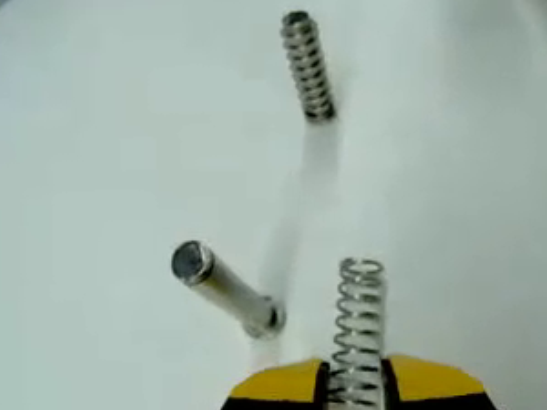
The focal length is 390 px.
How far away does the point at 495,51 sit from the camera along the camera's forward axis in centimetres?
17.9

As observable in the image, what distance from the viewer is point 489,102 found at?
0.534 feet

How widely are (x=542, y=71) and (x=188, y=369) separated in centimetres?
22.6

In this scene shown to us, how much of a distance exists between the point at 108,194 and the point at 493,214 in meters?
0.194

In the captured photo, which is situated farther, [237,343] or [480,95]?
[480,95]

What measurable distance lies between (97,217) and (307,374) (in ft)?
0.498

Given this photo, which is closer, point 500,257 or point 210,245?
point 500,257

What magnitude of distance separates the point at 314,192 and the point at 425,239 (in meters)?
0.052

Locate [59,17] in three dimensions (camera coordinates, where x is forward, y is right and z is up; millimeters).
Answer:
(438, -315, 249)

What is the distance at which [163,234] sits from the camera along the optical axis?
17.9 cm

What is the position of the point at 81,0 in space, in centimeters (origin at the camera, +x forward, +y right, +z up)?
(44.3, -28.6, 27.3)

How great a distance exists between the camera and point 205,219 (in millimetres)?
176

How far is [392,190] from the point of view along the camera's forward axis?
15.5cm

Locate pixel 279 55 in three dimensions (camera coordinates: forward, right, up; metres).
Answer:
(0.226, 0.002, 0.091)

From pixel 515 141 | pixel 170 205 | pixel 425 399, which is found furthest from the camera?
pixel 170 205

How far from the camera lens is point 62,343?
165mm

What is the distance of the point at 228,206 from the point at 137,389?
0.092 meters

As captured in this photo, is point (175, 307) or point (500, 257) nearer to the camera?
point (500, 257)

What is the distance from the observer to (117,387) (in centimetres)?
14.6

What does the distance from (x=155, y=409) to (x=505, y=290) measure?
0.469 ft

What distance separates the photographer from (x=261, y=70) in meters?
0.222

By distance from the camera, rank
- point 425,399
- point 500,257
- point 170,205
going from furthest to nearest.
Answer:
point 170,205, point 500,257, point 425,399

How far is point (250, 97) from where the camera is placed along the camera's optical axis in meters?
0.212
